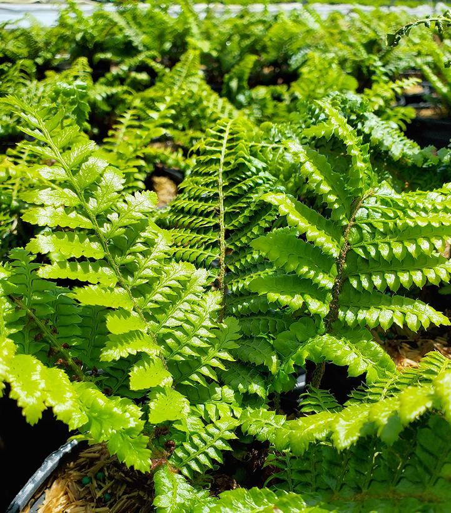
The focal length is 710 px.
(1) How far is the black plastic nursery pot at pixel (84, 483) from the hairy stem at pixel (221, 226)? No need to be exact. Tell me briefly.
Solution: 0.24 meters or so.
(2) Could you estimate how far the hairy stem at pixel (221, 226) is from the camera? No need to be exact. Tell me briefly.
Solution: About 0.62 meters.
(3) Compute the depth of the black plastic nursery pot at pixel (84, 483) in camera coordinates. No need to be exact. Tell me briefly.
Solution: I'd estimate 0.53 meters.
